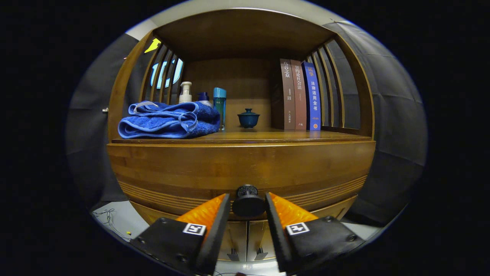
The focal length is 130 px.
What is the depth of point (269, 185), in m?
0.153
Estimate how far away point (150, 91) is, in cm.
25.0
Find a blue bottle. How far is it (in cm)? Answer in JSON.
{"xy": [220, 107], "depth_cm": 34.5}
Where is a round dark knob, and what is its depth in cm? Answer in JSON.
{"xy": [248, 202], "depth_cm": 11.7}
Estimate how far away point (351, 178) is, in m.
0.166
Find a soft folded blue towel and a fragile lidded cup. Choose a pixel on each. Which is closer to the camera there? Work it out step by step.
Soft folded blue towel: pixel (168, 120), depth: about 15.2 cm
Fragile lidded cup: pixel (249, 117), depth: about 37.3 cm
Depths: 15.2 < 37.3
Answer: soft folded blue towel
